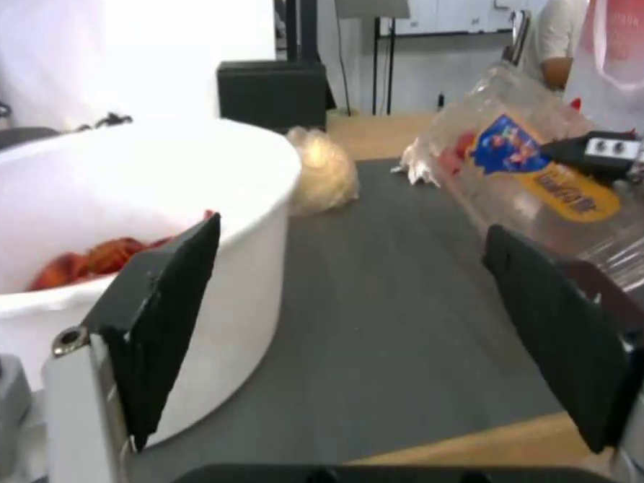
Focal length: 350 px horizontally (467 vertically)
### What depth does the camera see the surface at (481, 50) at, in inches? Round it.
122

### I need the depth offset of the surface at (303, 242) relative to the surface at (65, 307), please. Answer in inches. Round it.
9

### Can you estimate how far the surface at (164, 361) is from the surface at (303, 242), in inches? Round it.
11

